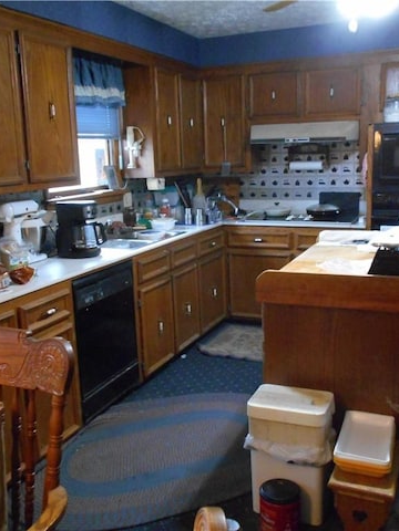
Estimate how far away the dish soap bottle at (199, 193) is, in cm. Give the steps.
Endpoints: (199, 177), (199, 209)
Actual size: about 28.0 cm
Apparent size = 209 - 177 = 32 px
Focal length: about 540 px
Depth = focal length * actual size / apparent size = 540 * 28.0 / 32 = 472.5 cm
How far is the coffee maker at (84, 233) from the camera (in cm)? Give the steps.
Endpoints: (81, 200), (81, 258)
Actual size: about 33.7 cm
Apparent size = 258 - 200 = 58 px
Depth = focal length * actual size / apparent size = 540 * 33.7 / 58 = 313.8 cm
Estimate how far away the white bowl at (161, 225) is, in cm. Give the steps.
Endpoints: (150, 224), (175, 223)
Actual size: about 19.2 cm
Apparent size = sqrt((175 - 150)^2 + (224 - 223)^2) = 25 px
Depth = focal length * actual size / apparent size = 540 * 19.2 / 25 = 414.7 cm
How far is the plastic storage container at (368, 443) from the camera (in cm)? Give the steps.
Endpoints: (364, 411), (364, 475)
Actual size: about 22.1 cm
Apparent size = 475 - 411 = 64 px
Depth = focal length * actual size / apparent size = 540 * 22.1 / 64 = 186.5 cm
